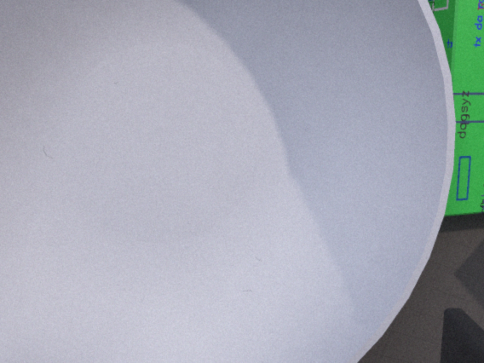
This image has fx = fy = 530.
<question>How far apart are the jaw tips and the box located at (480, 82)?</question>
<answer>Distance is 14.4 centimetres.</answer>
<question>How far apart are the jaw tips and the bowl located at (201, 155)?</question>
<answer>Distance is 7.8 centimetres.</answer>
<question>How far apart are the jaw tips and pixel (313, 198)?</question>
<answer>Distance is 8.7 centimetres.</answer>
